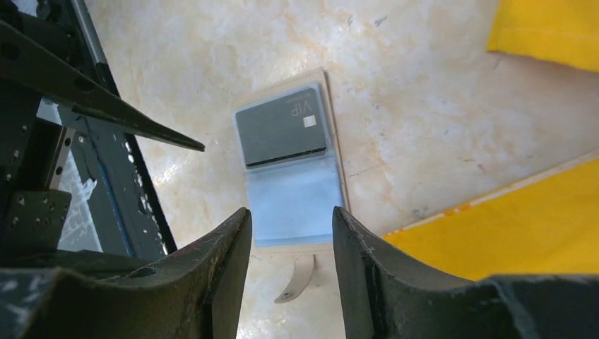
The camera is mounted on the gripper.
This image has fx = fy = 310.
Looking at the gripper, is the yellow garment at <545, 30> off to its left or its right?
right
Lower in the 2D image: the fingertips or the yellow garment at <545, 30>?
the fingertips
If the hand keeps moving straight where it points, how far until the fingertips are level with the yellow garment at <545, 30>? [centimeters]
8.3 centimeters
